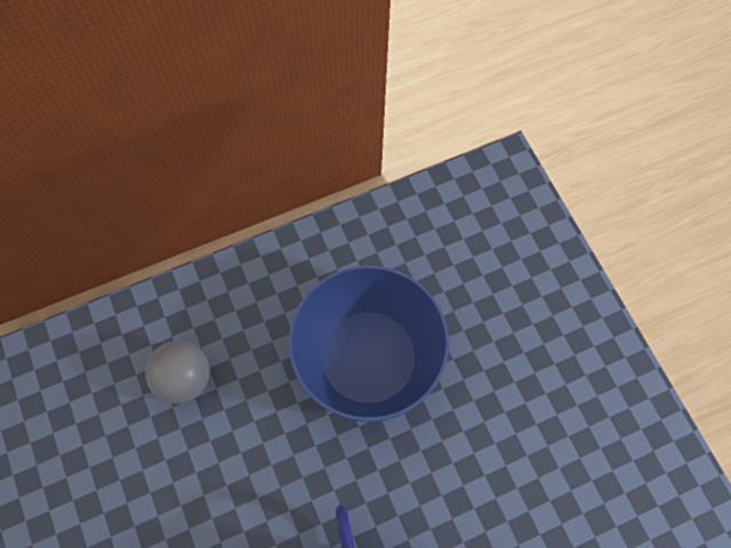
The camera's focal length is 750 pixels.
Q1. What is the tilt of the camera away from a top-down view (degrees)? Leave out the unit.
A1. 21

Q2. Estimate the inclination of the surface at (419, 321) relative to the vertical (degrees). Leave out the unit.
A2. 29

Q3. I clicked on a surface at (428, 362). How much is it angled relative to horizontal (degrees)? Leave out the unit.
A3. 61

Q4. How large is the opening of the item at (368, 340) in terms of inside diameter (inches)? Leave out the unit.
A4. 5.3

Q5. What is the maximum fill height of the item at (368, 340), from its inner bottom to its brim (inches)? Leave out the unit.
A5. 2.3

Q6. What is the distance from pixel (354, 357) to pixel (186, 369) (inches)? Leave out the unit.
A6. 6.1

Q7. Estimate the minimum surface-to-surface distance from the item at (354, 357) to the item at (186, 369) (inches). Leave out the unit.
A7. 3.2

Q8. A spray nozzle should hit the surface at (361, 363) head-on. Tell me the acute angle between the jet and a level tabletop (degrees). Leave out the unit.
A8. 90

